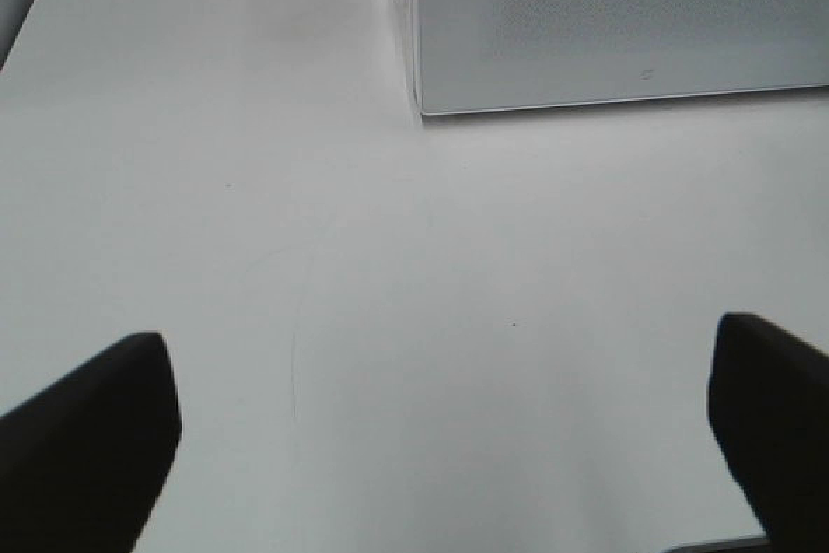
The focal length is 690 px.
Q: Along the gripper's forward direction, how far do the fingertips have left to the microwave at pixel x=524, y=16? Tell me briefly.
A: Around 0.407 m forward.
Q: Sideways adjustment for the microwave at pixel x=524, y=16? Tell me briefly.
A: 0.061 m right, approximately.
Q: Tell me whether the microwave at pixel x=524, y=16 is above or below the gripper axis in the wrist view, and how far. Tell me briefly.
A: A correction of 0.040 m up.
